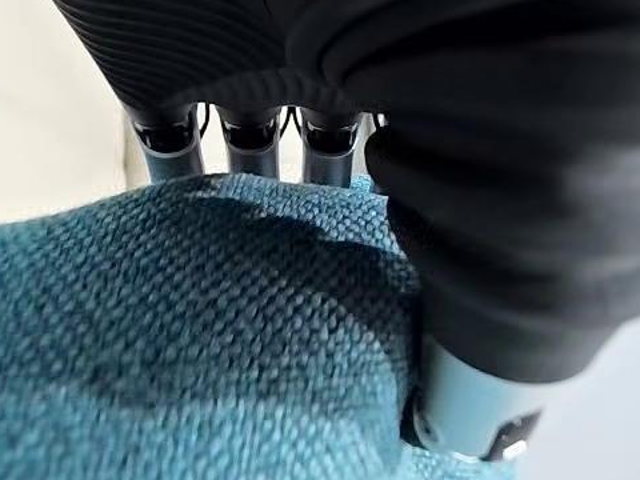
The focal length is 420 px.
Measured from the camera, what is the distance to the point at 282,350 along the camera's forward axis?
0.080 metres

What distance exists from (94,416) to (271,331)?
3.4 cm

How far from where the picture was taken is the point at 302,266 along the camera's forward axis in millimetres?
89

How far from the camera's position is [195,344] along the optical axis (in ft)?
0.254

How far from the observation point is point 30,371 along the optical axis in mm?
72

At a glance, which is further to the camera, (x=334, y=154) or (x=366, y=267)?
(x=334, y=154)

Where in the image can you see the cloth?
(211, 391)

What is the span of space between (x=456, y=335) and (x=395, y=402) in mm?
22

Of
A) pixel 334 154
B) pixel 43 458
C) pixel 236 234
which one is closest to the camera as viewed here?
pixel 43 458

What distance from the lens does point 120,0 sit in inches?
3.05

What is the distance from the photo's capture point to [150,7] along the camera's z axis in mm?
78

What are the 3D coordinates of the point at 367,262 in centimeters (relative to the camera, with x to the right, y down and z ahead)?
(1.0, 0.5, 9.2)

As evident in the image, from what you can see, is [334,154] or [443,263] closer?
[443,263]

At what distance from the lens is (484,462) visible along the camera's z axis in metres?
0.087

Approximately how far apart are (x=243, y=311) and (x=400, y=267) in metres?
0.036

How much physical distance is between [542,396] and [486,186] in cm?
4.4

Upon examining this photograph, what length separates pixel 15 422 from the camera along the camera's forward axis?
0.066m

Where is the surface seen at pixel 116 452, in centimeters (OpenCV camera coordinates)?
(-3.4, 3.6, 6.6)
